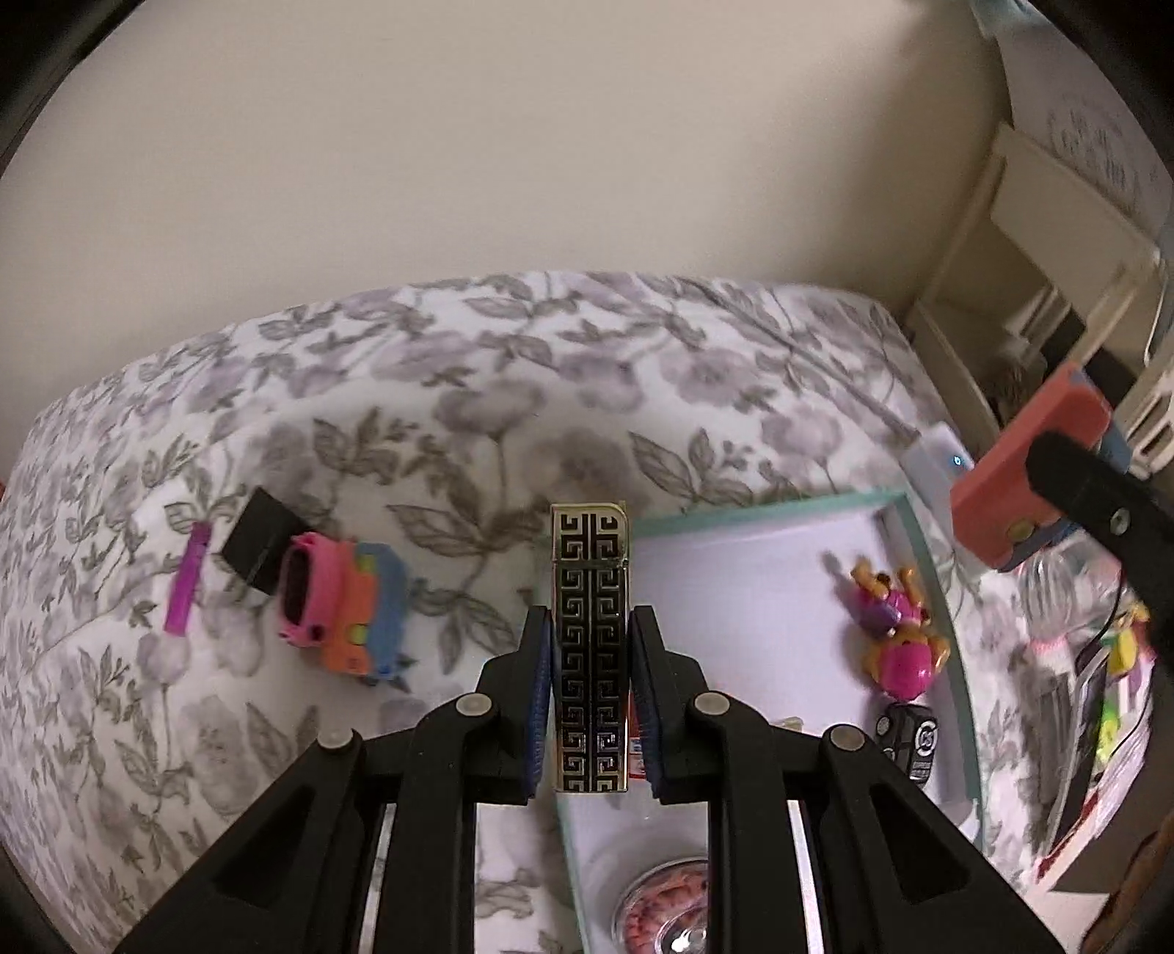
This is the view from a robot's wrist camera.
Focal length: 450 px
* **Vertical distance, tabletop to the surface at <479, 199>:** 6.9 centimeters
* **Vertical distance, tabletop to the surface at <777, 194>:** 8.5 centimeters
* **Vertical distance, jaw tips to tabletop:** 9.3 centimeters
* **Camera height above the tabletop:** 22.5 centimeters
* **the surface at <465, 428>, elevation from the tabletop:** 0.0 centimeters
